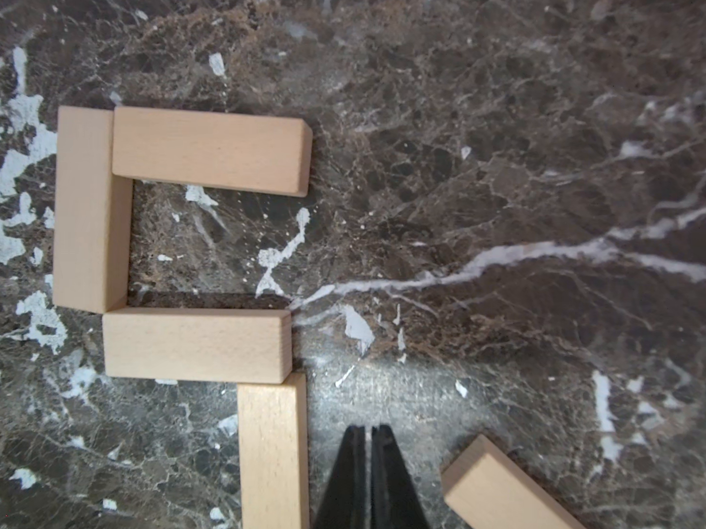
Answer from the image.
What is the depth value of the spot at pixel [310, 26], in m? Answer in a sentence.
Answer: In this image, the depth of the spot at pixel [310, 26] is roughly 0.146 metres.
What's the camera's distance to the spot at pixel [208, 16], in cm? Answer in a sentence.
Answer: Looking through the camera, the spot at pixel [208, 16] is about 15.4 centimetres away.
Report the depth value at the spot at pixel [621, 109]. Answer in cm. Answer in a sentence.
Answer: From the lens, the spot at pixel [621, 109] is about 12.9 centimetres away.
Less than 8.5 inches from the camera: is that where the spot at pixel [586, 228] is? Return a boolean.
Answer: True
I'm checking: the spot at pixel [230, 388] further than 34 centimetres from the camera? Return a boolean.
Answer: False
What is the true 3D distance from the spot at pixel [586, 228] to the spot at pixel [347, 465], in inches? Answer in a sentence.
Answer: As the crow flies, the spot at pixel [586, 228] to the spot at pixel [347, 465] is 5.2 inches.
